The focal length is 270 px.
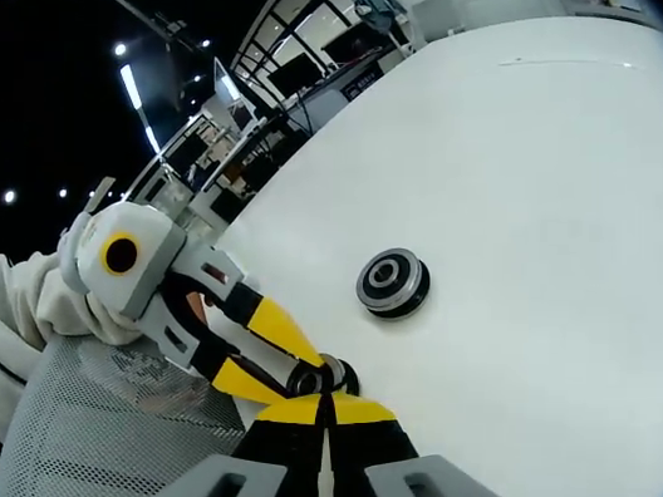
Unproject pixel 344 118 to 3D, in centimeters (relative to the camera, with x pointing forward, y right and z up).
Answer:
(58.2, 3.4, 31.1)

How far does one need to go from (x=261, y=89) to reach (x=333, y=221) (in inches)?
183.05

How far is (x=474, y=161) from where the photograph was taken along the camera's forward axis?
0.650ft

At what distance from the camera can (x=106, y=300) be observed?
0.117 metres

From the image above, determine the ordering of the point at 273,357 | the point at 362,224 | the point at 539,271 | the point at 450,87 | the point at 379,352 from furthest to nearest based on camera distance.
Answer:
the point at 450,87 → the point at 362,224 → the point at 273,357 → the point at 379,352 → the point at 539,271

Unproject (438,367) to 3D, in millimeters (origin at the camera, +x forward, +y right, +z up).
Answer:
(115, 54, -57)

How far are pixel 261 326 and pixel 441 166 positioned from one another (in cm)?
20.2

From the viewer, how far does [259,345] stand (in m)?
0.220

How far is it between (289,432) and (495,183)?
0.198 metres

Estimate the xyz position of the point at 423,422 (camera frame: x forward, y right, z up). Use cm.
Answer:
(9.9, 4.4, -7.9)

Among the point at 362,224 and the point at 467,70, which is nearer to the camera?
the point at 362,224

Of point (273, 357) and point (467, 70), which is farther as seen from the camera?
point (467, 70)

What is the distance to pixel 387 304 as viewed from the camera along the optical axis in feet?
0.476

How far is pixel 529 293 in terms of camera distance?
106mm

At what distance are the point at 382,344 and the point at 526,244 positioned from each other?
0.342ft

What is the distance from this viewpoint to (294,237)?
0.316 meters

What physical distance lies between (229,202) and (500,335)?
372.6cm

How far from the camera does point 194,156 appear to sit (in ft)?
9.989

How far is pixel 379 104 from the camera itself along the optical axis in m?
0.497

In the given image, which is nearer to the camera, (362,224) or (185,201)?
(362,224)

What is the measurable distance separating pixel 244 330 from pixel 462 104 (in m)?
0.377

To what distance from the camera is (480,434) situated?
7.9cm

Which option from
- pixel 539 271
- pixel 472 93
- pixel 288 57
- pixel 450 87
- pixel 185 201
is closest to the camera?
pixel 539 271
